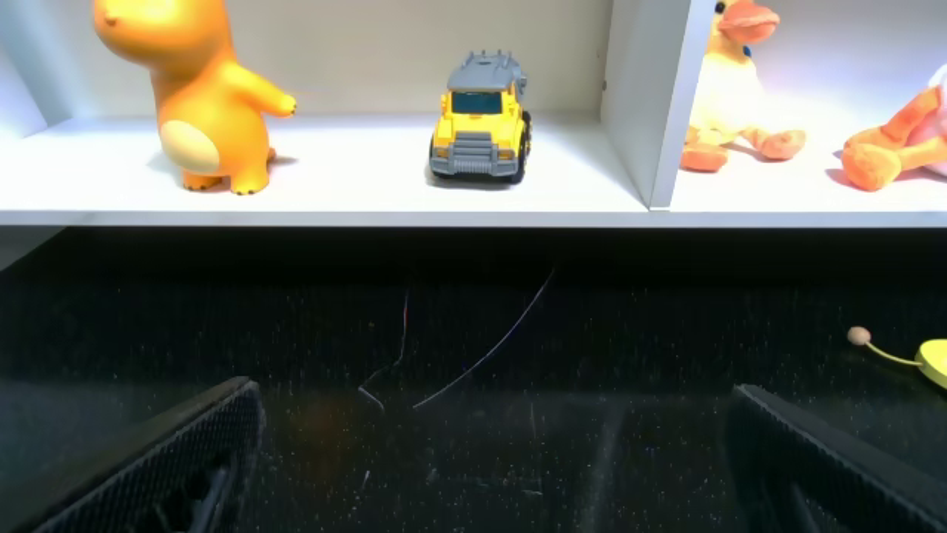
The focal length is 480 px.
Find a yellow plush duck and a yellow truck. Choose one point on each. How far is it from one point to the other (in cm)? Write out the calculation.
Yellow plush duck: at (733, 80), depth: about 33.9 cm
Yellow truck: at (477, 119), depth: about 30.7 cm
Gap in the image plane: about 18.8 cm
Depth gap = 33.9 - 30.7 = 3.2 cm
Distance = sqrt(gap in the image plane^2 + depth gap^2) = sqrt(18.8^2 + 3.2^2) = 19.1 cm
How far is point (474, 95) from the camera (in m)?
0.304
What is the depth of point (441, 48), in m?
0.421
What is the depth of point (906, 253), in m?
0.419
